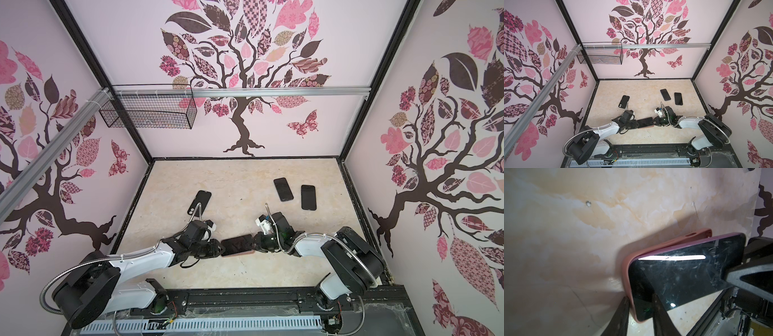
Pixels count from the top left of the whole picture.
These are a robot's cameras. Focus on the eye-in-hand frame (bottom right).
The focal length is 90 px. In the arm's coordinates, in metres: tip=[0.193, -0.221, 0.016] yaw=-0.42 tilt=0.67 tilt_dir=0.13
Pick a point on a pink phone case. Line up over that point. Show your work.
Pink phone case: at (625, 272)
Where the gripper would land: (639, 302)
Offset right in the image ≈ -0.014 m
Offset up in the image ≈ 0.032 m
Image right, in the arm's axes = (cos(yaw), sin(yaw)) = (cos(-0.42), sin(-0.42)) = (0.913, -0.408)
Image up, in the arm's axes = (-sin(yaw), cos(yaw)) = (0.408, 0.913)
Move = offset right * image right + offset up * image up = -0.014 * (0.913, -0.408) + 0.032 * (0.408, 0.913) = (0.000, 0.035) m
New position = tip + move = (0.193, -0.221) + (0.000, 0.035) = (0.193, -0.186) m
Distance to move = sqrt(0.000^2 + 0.035^2) = 0.035 m
Already lined up (within 0.02 m)? 0.035 >= 0.02, so no
